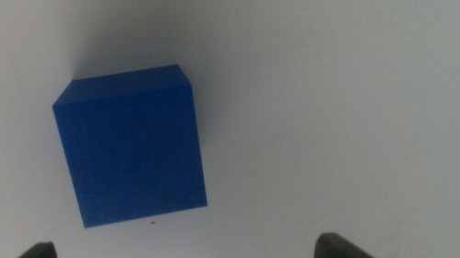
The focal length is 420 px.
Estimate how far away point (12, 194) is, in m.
0.19
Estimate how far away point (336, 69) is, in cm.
18.9
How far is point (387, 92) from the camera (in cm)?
19.6
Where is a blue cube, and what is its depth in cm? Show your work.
Pixel: (123, 111)
Edge pixels: (65, 156), (197, 133)
Span in the image = √((197 - 65)² + (156 - 133)²) = 134 px
Actual span ≈ 4.8 cm
Depth = focal length · actual span / span in the image = 420 · 4.8 / 134 = 15.0 cm
